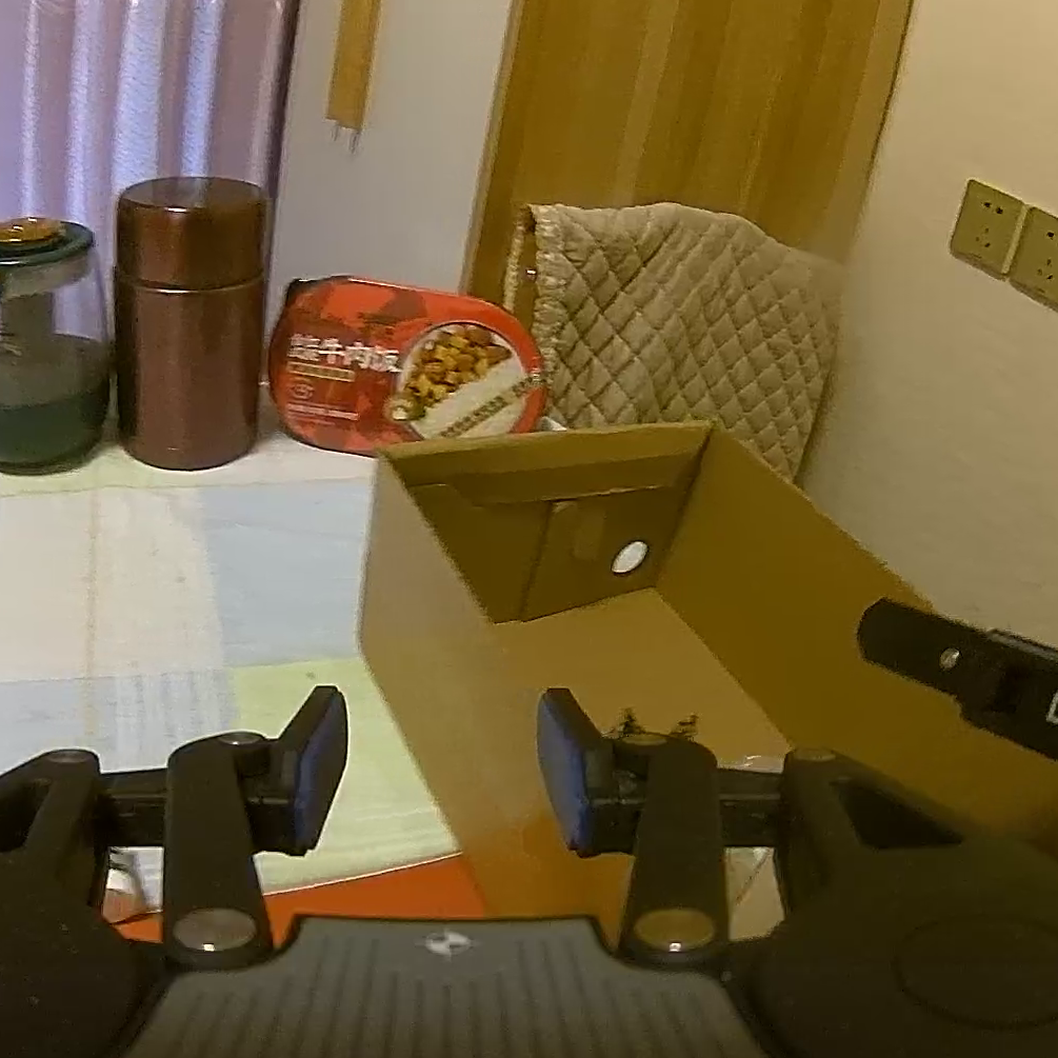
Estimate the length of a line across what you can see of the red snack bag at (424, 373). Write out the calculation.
Real size: about 20.6 cm
Endpoints: (269, 355), (543, 388)
Apparent size = sqrt((543 - 269)^2 + (388 - 355)^2) = 276 px
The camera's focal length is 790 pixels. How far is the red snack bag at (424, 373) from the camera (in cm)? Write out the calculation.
Distance = focal length * real size / apparent size = 790 * 20.6 / 276 = 59.0 cm
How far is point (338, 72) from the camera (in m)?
0.892
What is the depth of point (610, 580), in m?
0.490
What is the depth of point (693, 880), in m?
0.068
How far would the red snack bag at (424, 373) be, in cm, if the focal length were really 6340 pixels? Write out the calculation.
Distance = focal length * real size / apparent size = 6340 * 20.6 / 276 = 473.2 cm
